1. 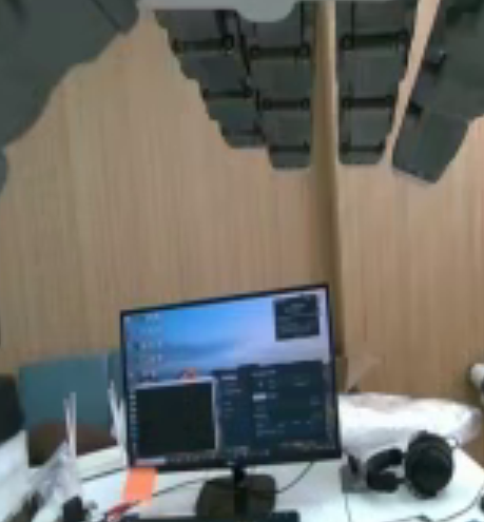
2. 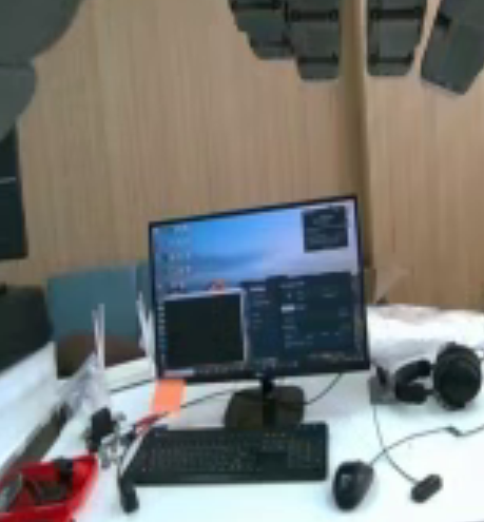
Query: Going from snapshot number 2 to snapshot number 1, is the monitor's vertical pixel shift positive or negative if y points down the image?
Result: positive
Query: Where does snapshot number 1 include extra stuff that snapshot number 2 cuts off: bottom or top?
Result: top
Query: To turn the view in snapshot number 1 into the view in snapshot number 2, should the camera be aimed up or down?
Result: down
